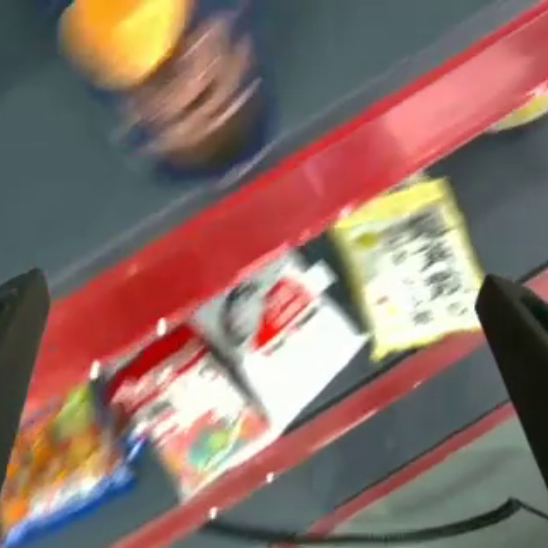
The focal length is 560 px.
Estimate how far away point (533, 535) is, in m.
0.962
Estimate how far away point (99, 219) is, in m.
0.256
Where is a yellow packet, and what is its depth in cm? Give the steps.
Location: (402, 238)
Edges: (352, 287), (470, 247)
Span in the image = √((470 - 352)² + (287 - 247)²) = 125 px
Actual span ≈ 13.5 cm
Depth = focal length × actual span / span in the image = 560 × 13.5 / 125 = 60.5 cm
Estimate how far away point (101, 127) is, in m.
0.281
